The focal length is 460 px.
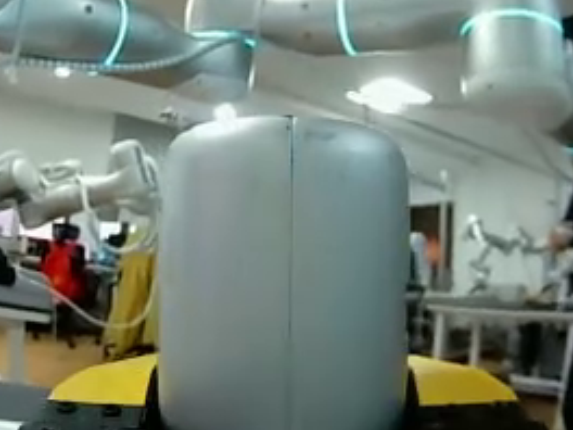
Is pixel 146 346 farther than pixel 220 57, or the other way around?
pixel 146 346

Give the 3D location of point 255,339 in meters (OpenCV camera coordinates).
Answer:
(-0.005, 0.021, 0.074)

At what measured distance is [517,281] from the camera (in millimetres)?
3693

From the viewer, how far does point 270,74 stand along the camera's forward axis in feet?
12.993

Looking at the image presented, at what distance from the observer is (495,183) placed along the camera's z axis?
4.724 metres

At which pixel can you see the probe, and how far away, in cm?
(287, 255), 7.5 cm

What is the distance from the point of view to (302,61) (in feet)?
12.144

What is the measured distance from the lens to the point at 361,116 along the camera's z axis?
4661mm

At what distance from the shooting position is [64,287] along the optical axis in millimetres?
3433

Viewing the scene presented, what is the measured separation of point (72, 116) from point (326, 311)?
508.9 cm

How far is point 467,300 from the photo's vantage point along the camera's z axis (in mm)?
3205

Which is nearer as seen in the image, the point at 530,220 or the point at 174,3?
the point at 174,3

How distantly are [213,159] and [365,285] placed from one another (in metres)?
0.034

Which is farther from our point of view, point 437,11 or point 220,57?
point 220,57

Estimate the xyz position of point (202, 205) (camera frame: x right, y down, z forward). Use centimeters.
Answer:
(-1.4, -0.2, 7.8)

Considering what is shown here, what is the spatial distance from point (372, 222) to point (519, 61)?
435mm

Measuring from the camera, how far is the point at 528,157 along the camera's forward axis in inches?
171.86

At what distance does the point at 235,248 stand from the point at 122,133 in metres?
5.090
